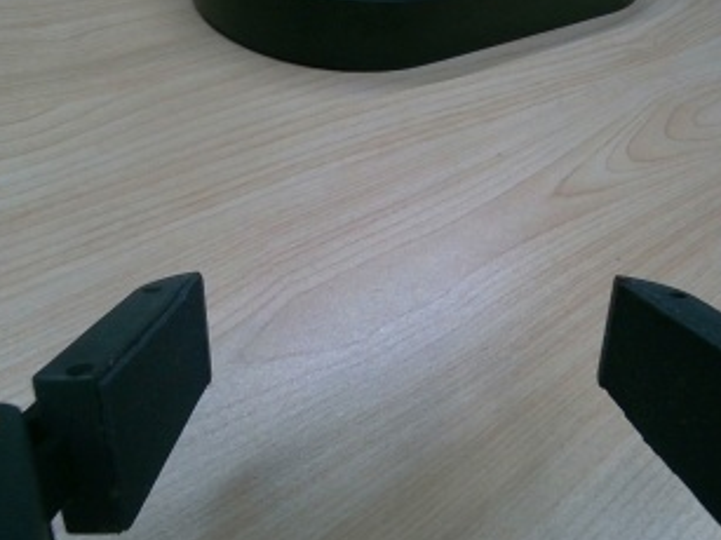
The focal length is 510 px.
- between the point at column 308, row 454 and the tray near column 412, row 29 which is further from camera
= tray near column 412, row 29
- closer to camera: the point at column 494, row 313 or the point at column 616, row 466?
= point at column 616, row 466
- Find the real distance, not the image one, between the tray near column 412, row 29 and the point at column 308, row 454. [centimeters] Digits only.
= 18.1
